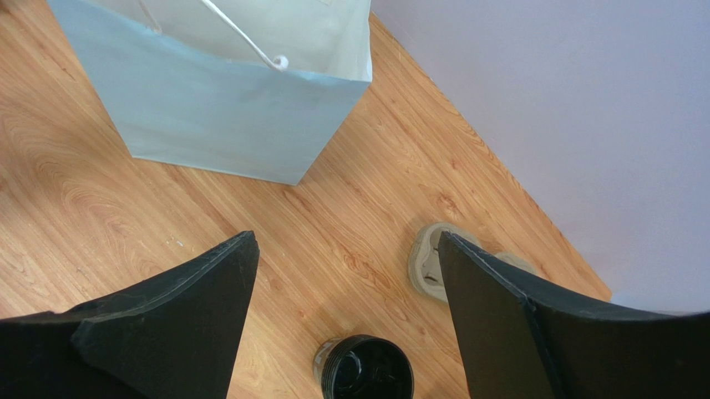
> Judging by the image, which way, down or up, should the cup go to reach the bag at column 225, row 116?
up
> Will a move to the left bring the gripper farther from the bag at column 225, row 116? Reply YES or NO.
NO.
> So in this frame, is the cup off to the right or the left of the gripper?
right
